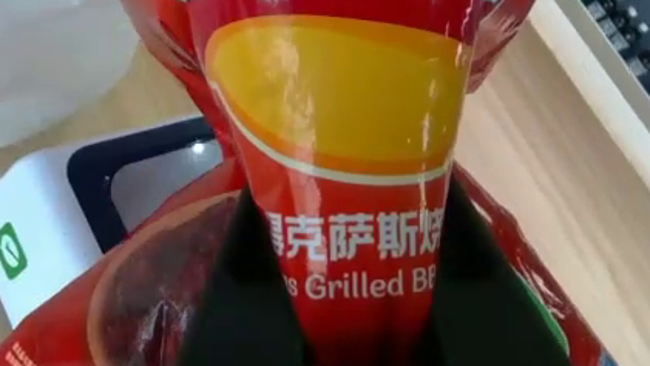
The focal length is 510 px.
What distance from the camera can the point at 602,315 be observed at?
0.45 meters

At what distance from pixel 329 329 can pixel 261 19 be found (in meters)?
0.04

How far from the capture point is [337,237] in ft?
0.22

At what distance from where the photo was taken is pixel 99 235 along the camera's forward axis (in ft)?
0.55

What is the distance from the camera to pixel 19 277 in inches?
6.93

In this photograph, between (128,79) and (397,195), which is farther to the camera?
(128,79)

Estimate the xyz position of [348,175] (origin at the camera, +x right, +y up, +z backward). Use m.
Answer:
(0.003, 0.001, -0.063)

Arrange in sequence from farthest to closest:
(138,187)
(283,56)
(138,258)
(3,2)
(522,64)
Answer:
(522,64), (138,187), (3,2), (138,258), (283,56)

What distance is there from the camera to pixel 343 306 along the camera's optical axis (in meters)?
0.07

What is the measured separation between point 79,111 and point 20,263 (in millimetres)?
92

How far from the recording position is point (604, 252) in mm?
438

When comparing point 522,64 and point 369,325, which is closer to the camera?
point 369,325

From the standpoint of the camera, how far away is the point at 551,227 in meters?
0.45

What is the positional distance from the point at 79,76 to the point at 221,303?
0.15m

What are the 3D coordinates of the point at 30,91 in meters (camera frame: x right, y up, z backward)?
(-0.104, 0.032, -0.172)

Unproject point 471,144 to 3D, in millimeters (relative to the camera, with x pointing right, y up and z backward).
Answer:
(131, 35, -457)

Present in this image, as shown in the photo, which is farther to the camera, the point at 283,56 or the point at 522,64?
the point at 522,64

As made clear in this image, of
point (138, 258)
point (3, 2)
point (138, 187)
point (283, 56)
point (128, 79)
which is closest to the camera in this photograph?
point (283, 56)

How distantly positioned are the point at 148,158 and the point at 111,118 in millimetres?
75

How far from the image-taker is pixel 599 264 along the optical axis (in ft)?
1.46

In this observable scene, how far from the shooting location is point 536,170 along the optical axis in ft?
1.45
